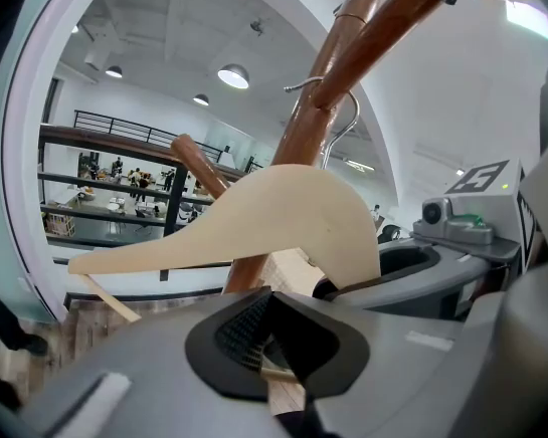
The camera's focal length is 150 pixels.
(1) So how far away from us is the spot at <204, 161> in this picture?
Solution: 10.6 centimetres
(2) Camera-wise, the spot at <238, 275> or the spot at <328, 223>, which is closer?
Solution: The spot at <328, 223>
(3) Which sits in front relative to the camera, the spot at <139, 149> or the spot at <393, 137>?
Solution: The spot at <139, 149>
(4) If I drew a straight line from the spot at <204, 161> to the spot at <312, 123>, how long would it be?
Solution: 8.9 centimetres
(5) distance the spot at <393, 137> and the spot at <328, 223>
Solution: 315.2 centimetres
